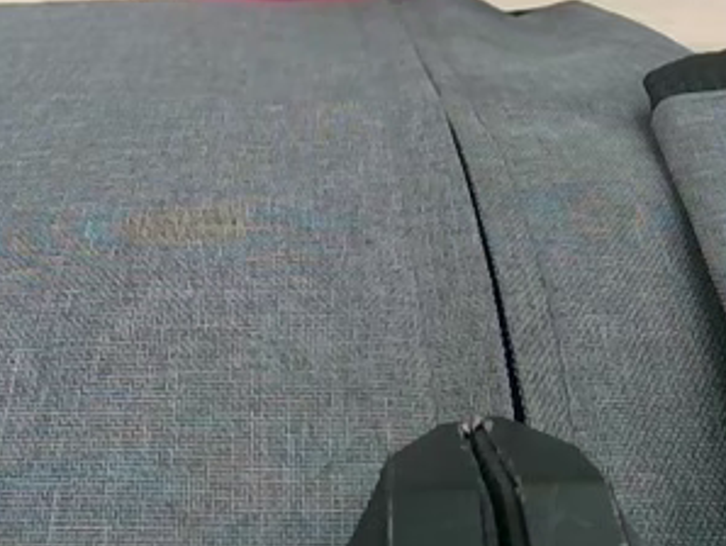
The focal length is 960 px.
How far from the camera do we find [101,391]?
0.366ft

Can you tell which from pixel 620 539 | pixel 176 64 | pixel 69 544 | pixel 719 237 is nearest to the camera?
pixel 620 539

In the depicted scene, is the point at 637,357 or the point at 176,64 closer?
the point at 637,357

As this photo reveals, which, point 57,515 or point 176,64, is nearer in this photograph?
point 57,515

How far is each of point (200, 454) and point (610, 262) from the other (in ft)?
0.211

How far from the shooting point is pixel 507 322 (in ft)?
0.406

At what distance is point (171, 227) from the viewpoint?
0.144 metres

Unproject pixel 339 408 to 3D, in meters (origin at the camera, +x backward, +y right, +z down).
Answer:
(-0.110, -0.003, 0.016)

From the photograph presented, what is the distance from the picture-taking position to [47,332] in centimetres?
12.1

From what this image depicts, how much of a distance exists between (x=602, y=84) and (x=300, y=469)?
0.435 feet

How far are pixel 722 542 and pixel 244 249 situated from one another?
76 millimetres

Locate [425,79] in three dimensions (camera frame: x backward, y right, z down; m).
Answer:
(-0.206, 0.013, -0.040)

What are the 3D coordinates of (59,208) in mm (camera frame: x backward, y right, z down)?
(-150, -47, -10)

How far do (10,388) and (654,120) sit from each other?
12.1 centimetres

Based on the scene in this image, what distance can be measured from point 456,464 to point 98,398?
5.1 centimetres

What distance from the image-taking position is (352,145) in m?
0.172

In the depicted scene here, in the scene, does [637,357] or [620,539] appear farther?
[637,357]

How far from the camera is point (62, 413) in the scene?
0.356ft

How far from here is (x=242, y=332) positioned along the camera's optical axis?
12.2 centimetres

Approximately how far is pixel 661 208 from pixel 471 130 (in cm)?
4.3

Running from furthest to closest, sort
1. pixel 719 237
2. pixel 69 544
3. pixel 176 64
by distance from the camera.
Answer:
1. pixel 176 64
2. pixel 719 237
3. pixel 69 544

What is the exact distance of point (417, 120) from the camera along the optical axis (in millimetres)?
183

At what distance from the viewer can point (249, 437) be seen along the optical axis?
10.6 centimetres
